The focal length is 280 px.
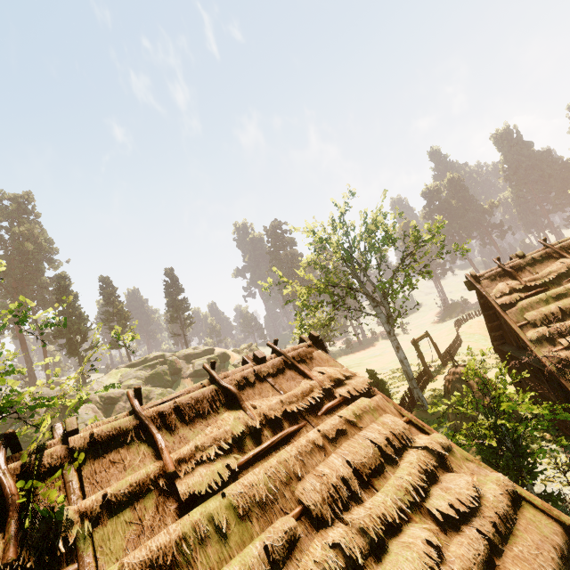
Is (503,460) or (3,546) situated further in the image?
(503,460)

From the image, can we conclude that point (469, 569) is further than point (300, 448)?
No

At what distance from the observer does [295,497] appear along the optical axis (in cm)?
467

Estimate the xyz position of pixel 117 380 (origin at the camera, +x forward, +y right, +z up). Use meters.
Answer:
(39.66, -23.36, -13.32)

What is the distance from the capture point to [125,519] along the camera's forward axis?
164 inches

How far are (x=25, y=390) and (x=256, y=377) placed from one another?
36650mm

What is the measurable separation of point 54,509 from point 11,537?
0.51m

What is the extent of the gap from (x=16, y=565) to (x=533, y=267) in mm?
17884

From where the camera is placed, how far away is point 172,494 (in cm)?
454

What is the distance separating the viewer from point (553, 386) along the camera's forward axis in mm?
11039

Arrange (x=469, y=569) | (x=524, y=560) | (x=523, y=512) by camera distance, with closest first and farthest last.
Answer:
(x=469, y=569) → (x=524, y=560) → (x=523, y=512)

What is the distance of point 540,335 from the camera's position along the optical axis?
10789mm

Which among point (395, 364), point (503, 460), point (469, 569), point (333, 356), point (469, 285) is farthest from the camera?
point (333, 356)

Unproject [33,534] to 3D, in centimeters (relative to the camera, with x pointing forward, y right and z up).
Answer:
(375, -331, -329)

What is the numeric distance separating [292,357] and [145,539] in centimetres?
479

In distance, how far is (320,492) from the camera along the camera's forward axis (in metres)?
4.64

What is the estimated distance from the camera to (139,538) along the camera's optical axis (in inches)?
157

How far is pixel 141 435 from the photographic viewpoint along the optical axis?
5.36 metres

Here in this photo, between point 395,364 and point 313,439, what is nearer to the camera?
point 313,439

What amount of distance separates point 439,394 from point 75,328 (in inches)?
1743

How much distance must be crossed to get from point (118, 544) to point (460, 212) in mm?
92638

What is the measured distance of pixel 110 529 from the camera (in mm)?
4047

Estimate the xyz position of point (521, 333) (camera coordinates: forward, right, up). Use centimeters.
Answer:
(1129, 937, -192)
